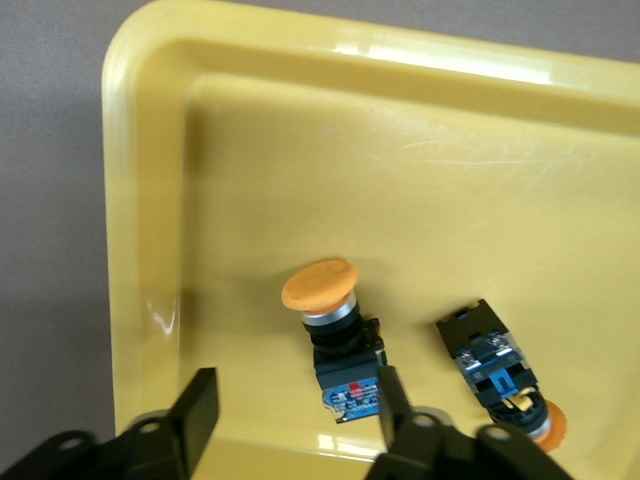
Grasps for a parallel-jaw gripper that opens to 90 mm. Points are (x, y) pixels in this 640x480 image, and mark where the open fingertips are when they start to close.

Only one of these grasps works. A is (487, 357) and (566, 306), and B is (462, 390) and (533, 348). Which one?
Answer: B

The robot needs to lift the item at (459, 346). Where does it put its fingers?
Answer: [[456, 393], [541, 348]]

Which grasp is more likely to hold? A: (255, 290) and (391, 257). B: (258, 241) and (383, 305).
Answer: A

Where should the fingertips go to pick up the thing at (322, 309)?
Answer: [[294, 345], [399, 317]]

